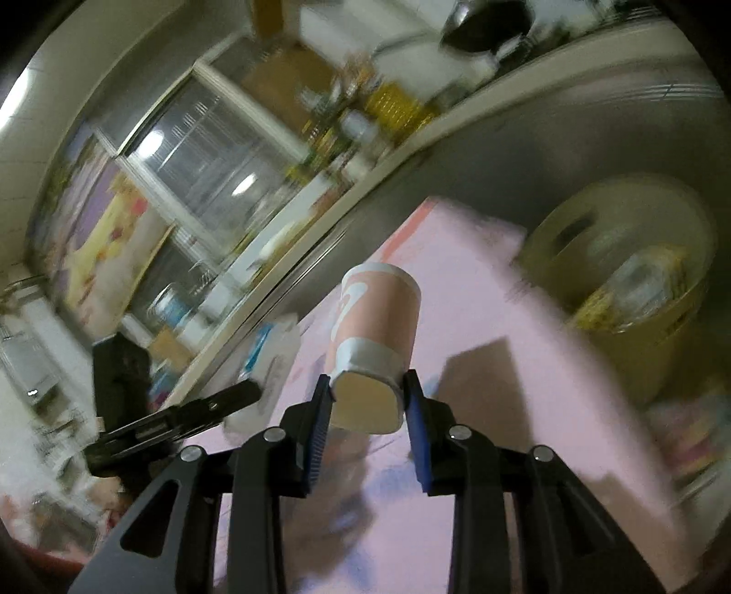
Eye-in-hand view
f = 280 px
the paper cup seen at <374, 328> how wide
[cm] About 3.9 centimeters, judging by the image.
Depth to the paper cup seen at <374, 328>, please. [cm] About 12.8 centimeters.
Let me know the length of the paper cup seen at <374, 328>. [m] close to 0.087 meters
